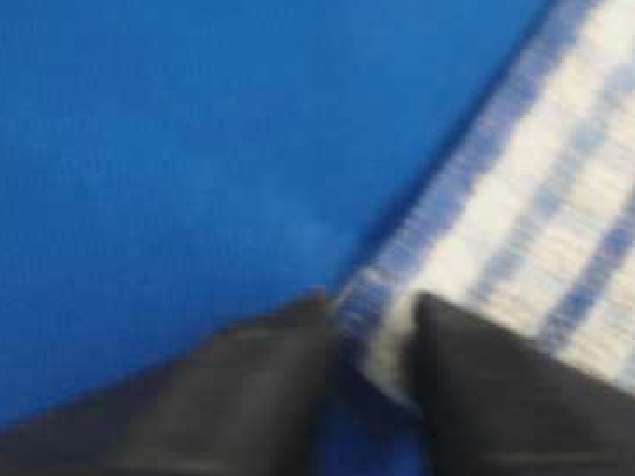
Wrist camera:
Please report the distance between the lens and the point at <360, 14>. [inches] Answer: 7.5 inches.
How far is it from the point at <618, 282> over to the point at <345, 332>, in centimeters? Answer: 4.4 centimeters.
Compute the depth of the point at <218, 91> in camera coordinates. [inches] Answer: 7.3 inches.
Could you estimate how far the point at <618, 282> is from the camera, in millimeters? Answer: 175 millimeters.
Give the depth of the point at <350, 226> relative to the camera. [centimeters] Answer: 17.9 centimeters.
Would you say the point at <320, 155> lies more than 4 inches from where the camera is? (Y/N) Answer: Y.
